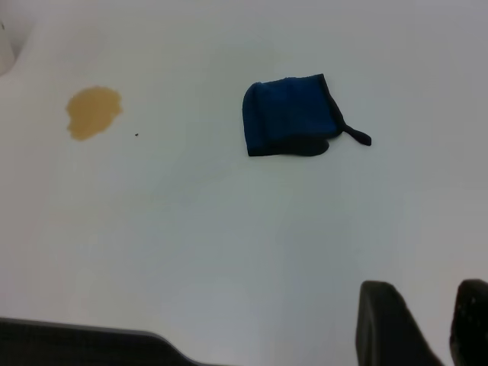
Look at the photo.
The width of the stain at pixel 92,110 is 73 millimeters.
